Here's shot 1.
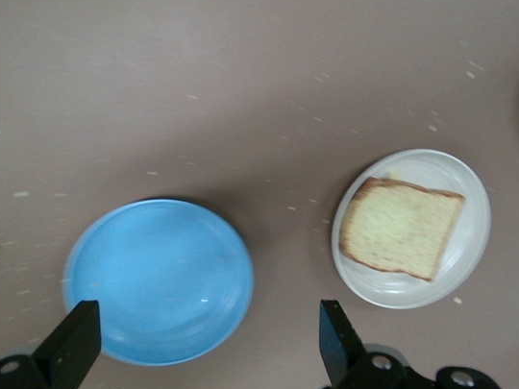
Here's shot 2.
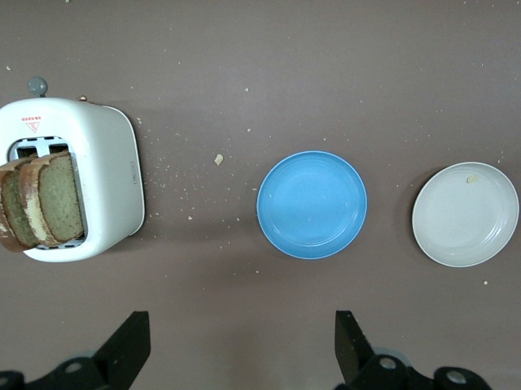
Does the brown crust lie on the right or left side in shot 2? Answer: Left.
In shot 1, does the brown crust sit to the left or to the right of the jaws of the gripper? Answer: Right.
